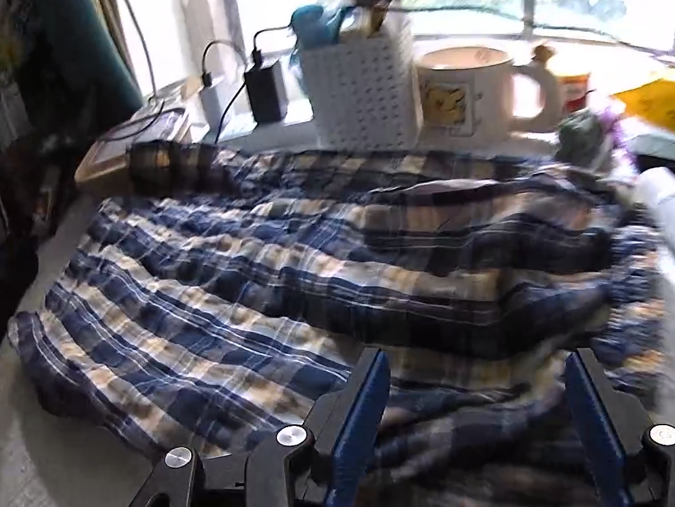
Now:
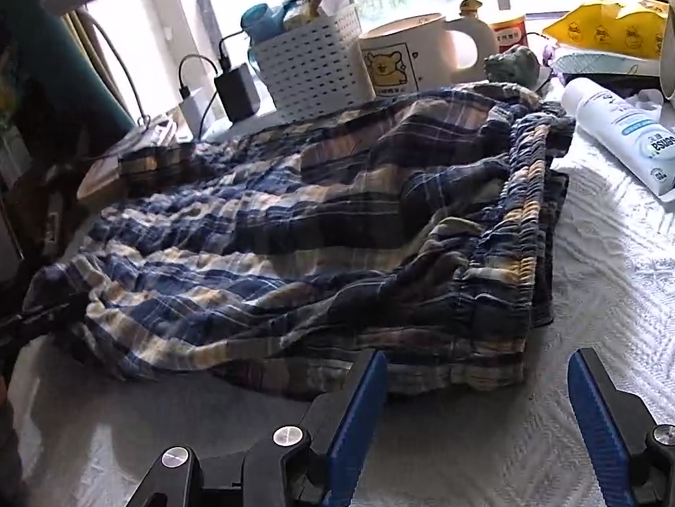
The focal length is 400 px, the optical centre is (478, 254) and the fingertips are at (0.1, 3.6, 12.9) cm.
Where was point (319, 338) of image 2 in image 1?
[438, 472]
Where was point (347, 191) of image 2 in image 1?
[447, 294]
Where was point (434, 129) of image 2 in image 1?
[537, 227]
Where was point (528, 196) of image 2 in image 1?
[649, 342]
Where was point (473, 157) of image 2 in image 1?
[577, 267]
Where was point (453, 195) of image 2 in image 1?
[569, 325]
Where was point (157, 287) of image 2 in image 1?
[182, 339]
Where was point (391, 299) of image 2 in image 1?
[521, 442]
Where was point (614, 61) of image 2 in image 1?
out of view
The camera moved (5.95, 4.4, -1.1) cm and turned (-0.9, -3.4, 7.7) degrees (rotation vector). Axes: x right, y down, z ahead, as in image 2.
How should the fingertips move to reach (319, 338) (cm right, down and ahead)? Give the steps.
Same point in image 1: (438, 472)
Lens distortion: large, but it mostly cancels out here
Corrected for the turn = (438, 472) rotated by (0.9, 3.4, -7.7) degrees = (491, 465)
Shift in x = 491 − 319 = 172 px
Pixels from centre = 491 − 478 = 13 px
Depth = (focal length × move right − pixels from centre × move ahead) / shift = (400 × 5.95 − 13 × (-1.1)) / 172 = (2380 − (-14.3)) / 172 = 2394.3 / 172 = 13.9 cm
Right of the camera ≈ -6.0 cm
Down from the camera ≈ 3.2 cm
Offset = (right, down, depth) − fingertips = (-6.0, 3.2, 13.9) − (0.1, 3.6, 12.9) = (-6.1, -0.4, 1.0) cm
Between the fingers? no
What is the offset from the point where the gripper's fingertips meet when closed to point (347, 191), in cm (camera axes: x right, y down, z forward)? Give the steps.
Same point in image 1: (447, 294)
Lens distortion: small
Corrected for the turn = (447, 294) rotated by (0.9, 3.4, -7.7) degrees = (476, 290)
Shift in x = 476 − 347 = 129 px
Pixels from centre = 476 − 478 = -2 px
Depth = (focal length × move right − pixels from centre × move ahead) / shift = (400 × 5.95 − (-2) × (-1.1)) / 129 = (2380 − 2.2) / 129 = 2377.8 / 129 = 18.4 cm
Right of the camera ≈ -6.3 cm
Down from the camera ≈ -3.0 cm
Offset = (right, down, depth) − fingertips = (-6.3, -3.0, 18.4) − (0.1, 3.6, 12.9) = (-6.4, -6.6, 5.5) cm
Between the fingers? no
